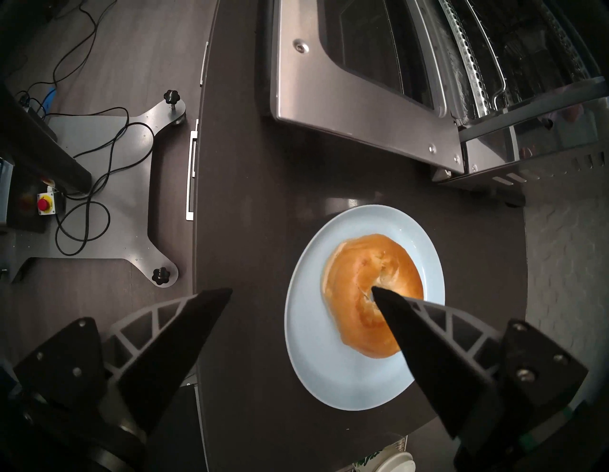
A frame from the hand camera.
Of the spot at pixel (457,217) and the spot at pixel (164,71), the one in front from the camera's view is the spot at pixel (457,217).
Measured from the camera, the spot at pixel (485,395) is 4.7cm away.
The scene depth at the spot at pixel (514,276) is 36.4cm.
From where the picture was taken, the spot at pixel (232,425) is about 15.9cm away.
